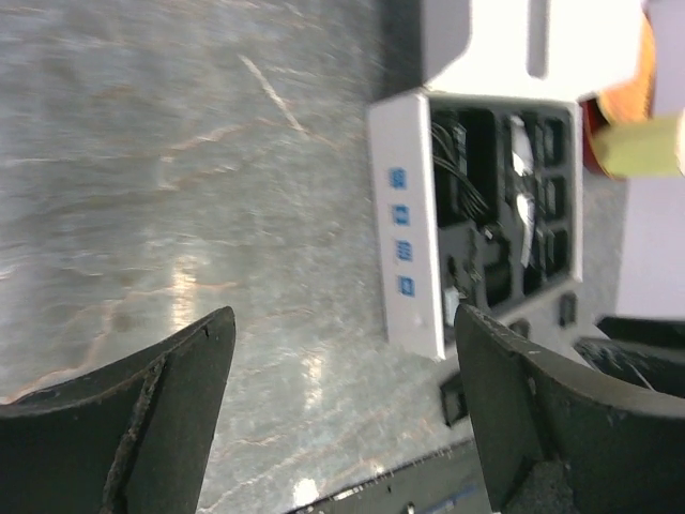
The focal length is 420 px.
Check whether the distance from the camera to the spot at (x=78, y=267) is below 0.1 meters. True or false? false
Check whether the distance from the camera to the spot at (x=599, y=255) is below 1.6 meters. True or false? true
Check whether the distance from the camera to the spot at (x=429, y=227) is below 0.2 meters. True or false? false
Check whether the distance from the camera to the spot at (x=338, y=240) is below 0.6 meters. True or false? true
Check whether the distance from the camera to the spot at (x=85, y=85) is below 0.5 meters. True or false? true
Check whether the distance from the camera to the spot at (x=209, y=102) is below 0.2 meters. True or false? false
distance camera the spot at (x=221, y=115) approximately 0.269 meters
